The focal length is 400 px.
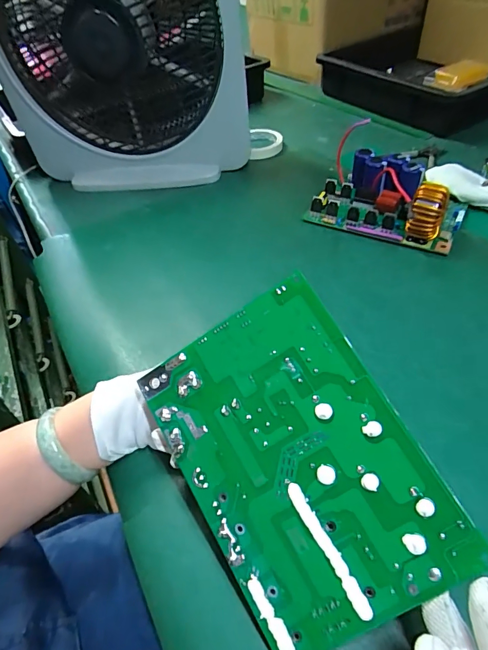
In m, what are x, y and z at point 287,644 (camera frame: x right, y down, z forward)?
(0.025, 0.187, 0.232)

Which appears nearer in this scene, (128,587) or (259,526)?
(259,526)

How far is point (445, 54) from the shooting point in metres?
0.938

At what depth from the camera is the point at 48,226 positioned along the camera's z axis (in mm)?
620

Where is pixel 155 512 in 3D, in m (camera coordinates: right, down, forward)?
(-0.070, 0.148, 0.312)

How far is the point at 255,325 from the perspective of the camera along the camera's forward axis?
26.7cm

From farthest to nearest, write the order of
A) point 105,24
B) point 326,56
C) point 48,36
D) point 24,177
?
point 326,56 → point 24,177 → point 48,36 → point 105,24

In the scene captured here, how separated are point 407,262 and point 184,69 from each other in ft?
1.385

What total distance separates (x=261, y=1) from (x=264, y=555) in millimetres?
1172

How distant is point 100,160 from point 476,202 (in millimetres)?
594

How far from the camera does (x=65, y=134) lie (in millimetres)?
647

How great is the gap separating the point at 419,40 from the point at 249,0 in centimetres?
43.4

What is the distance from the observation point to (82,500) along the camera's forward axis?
2.189ft

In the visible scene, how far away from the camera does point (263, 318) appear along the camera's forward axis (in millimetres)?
266

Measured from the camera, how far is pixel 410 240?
508mm

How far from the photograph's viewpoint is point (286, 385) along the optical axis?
0.256m

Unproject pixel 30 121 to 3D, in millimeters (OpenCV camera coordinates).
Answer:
(-344, -328, 638)

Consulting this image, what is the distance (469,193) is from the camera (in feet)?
1.876

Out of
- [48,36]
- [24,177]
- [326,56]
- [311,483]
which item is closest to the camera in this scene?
[311,483]

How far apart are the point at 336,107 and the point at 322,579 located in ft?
2.927

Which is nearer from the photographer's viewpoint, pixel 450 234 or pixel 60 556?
pixel 60 556

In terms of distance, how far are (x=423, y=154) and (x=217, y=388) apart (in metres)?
0.618

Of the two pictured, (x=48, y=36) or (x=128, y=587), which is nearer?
(x=128, y=587)
